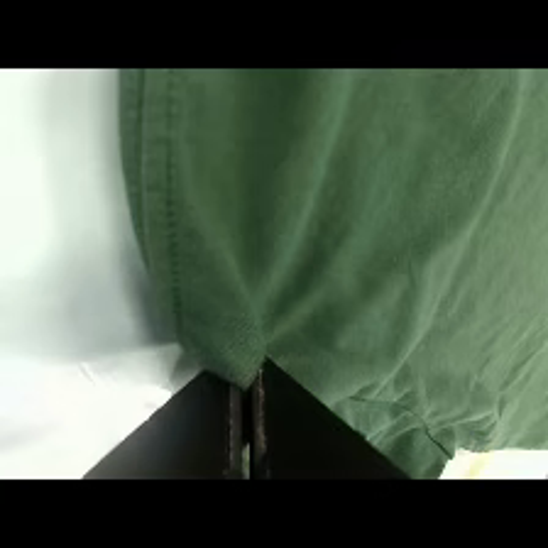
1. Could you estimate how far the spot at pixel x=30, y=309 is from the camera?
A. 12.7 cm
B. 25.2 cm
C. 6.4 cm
A.
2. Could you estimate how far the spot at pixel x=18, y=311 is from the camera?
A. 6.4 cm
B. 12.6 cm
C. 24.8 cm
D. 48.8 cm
B.
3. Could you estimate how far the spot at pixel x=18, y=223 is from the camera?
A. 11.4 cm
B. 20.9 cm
A.
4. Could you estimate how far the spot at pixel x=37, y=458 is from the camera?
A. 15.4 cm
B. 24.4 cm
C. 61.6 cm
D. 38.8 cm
A.
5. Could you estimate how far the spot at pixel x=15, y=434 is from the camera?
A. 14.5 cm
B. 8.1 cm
A.
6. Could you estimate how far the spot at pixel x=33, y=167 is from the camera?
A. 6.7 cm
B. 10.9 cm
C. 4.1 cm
B.
